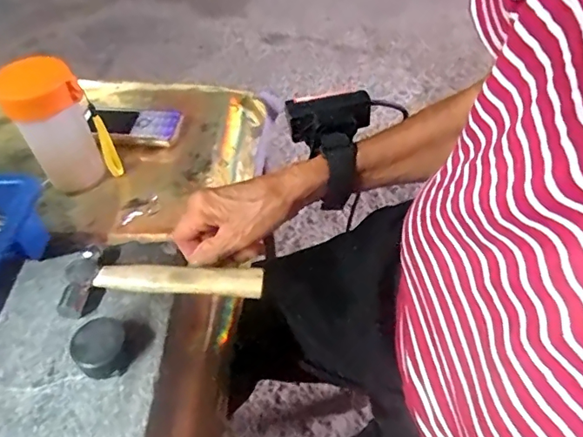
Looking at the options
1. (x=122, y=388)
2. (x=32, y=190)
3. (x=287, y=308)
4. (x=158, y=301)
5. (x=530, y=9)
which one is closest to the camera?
(x=530, y=9)

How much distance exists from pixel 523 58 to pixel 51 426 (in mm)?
350

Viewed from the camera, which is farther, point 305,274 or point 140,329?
point 305,274

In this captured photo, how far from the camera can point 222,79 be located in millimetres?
1784

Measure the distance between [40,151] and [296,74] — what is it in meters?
1.282

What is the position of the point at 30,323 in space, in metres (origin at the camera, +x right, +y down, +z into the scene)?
(-0.196, 0.079, 0.381)

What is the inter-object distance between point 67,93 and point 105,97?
0.189 meters

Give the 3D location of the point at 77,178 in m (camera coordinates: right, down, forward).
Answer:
(-0.247, -0.047, 0.583)

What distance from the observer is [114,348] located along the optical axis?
13.59 inches

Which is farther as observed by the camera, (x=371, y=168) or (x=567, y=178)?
(x=371, y=168)

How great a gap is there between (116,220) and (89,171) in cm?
10.1

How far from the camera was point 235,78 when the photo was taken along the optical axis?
175.1 centimetres

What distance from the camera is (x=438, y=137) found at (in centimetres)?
41.3

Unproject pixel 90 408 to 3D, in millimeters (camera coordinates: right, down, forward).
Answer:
(-133, 126, 335)

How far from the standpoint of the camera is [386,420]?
1.499 feet

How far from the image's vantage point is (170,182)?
1.882 ft

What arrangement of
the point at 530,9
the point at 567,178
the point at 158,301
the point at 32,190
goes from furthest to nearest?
1. the point at 32,190
2. the point at 158,301
3. the point at 530,9
4. the point at 567,178

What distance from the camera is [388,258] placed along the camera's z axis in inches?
19.87

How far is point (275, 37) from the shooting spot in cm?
196.0

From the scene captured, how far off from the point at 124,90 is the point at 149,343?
1.368 ft

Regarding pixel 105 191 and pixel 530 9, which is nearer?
pixel 530 9

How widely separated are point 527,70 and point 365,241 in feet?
0.974

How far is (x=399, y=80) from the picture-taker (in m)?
1.609
